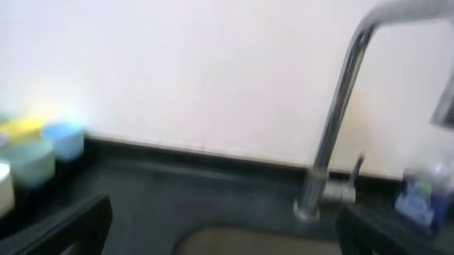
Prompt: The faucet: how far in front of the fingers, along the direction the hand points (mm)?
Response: The faucet is 233 mm ahead.

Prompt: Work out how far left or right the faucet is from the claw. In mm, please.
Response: From here, 200 mm right.

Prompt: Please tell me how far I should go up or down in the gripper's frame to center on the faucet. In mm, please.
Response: Jog 68 mm up.

